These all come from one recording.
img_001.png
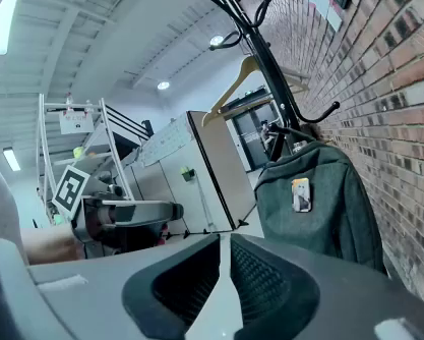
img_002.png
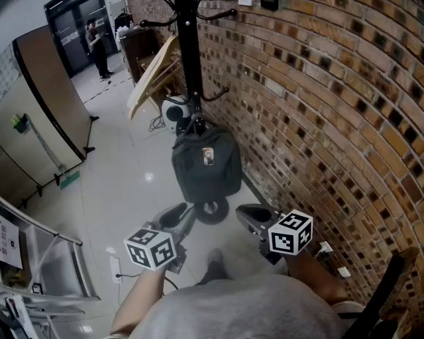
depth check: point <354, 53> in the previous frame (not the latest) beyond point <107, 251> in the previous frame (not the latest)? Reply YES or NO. YES
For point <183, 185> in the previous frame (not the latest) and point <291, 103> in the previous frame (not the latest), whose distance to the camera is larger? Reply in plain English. Checking point <183, 185> in the previous frame (not the latest) against point <291, 103> in the previous frame (not the latest), the farther from the camera turns out to be point <183, 185> in the previous frame (not the latest).
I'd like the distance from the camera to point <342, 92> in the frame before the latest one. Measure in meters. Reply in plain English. Point <342, 92> in the frame before the latest one is at a depth of 0.668 m.
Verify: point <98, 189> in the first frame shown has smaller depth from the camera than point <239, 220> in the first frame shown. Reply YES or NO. YES
